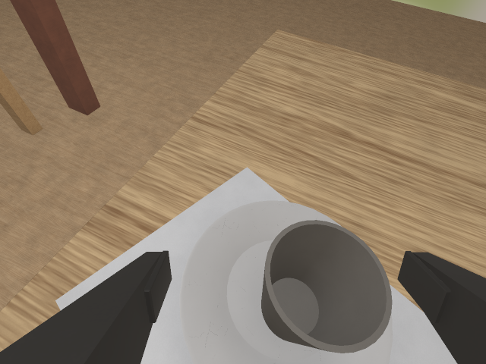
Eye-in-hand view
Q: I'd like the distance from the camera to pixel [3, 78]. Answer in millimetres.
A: 1074 mm
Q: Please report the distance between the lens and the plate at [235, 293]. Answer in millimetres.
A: 207 mm
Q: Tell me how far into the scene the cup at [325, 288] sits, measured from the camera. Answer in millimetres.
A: 193 mm
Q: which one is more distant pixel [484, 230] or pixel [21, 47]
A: pixel [21, 47]
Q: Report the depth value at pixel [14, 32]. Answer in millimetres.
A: 1897 mm
